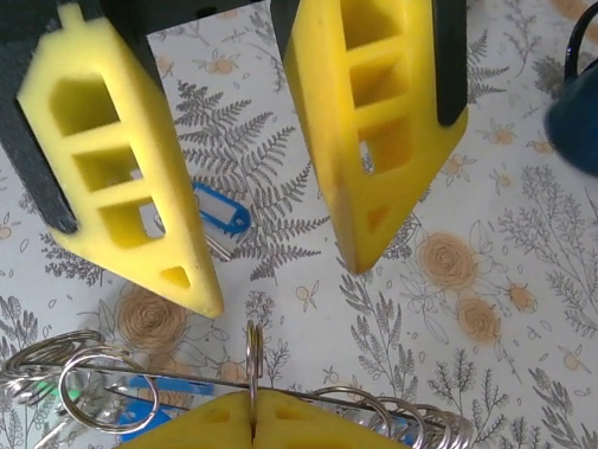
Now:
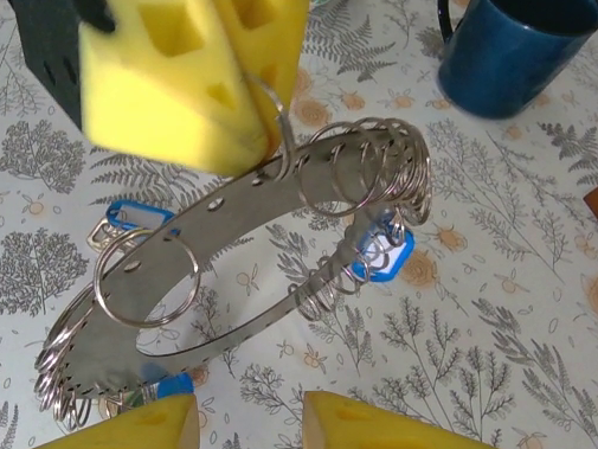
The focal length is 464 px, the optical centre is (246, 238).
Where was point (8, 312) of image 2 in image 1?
[66, 275]
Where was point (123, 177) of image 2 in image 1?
[201, 157]
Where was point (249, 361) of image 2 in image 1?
[292, 380]
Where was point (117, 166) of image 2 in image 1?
[197, 144]
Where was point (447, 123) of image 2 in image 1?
[544, 170]
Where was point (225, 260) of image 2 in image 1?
[288, 269]
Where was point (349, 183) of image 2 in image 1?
moved
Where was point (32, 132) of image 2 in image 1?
hidden
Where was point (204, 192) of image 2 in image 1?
[279, 192]
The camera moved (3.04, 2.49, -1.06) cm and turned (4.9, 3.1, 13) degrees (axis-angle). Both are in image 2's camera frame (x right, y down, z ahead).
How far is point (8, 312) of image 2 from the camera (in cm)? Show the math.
Match in image 1: (66, 275)
Lens distortion: small
Corrected for the turn = (66, 275) rotated by (-4.9, -3.1, -13) degrees = (52, 360)
Parallax in y = 360 − 312 = 48 px
Pixels from centre = 360 − 238 = 122 px
Depth = (focal length × move down − pixels from centre × move ahead) / parallax = (464 × 2.49 − 122 × (-1.06)) / 48 = (1155.36 − (-129.32)) / 48 = 1284.68 / 48 = 26.8 cm
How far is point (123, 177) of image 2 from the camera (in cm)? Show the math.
Match in image 1: (201, 157)
Lens distortion: small
Corrected for the turn = (201, 157) rotated by (-4.9, -3.1, -13) degrees = (164, 212)
Parallax in x = 164 − 123 = 41 px
Pixels from centre = 164 − 246 = -82 px
Depth = (focal length × move right − pixels from centre × move ahead) / parallax = (464 × 3.04 − (-82) × (-1.06)) / 41 = (1410.56 − 86.92) / 41 = 1323.64 / 41 = 32.3 cm
